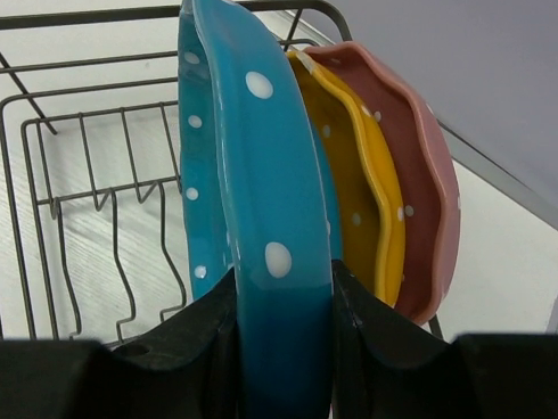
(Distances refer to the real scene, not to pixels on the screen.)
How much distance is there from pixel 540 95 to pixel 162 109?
1.025 feet

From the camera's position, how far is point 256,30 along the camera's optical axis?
12.7cm

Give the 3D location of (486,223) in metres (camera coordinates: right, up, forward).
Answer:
(0.201, -0.014, 0.427)

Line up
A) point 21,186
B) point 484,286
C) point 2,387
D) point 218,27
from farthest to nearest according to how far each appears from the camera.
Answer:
1. point 484,286
2. point 21,186
3. point 218,27
4. point 2,387

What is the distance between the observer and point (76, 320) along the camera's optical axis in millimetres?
327

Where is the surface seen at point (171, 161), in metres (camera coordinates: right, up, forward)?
(-0.088, 0.040, 0.368)

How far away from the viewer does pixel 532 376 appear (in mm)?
31

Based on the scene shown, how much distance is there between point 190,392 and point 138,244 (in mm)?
305

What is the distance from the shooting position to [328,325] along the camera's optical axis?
103mm

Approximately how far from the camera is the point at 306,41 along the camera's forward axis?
41.2 cm

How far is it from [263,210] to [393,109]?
5.48 inches

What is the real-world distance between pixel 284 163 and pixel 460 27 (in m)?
0.309

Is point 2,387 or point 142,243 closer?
point 2,387

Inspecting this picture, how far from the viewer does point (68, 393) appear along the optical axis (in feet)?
0.117

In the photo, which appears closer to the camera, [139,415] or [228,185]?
[139,415]

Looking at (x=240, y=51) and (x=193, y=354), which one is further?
(x=240, y=51)

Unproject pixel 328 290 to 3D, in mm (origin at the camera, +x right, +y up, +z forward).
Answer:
(11, -19, 103)

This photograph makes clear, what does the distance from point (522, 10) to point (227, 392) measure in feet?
1.092

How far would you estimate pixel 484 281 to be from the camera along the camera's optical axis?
0.413 meters

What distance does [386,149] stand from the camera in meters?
0.208

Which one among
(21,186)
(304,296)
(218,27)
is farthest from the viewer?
(21,186)

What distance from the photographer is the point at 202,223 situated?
0.823 ft
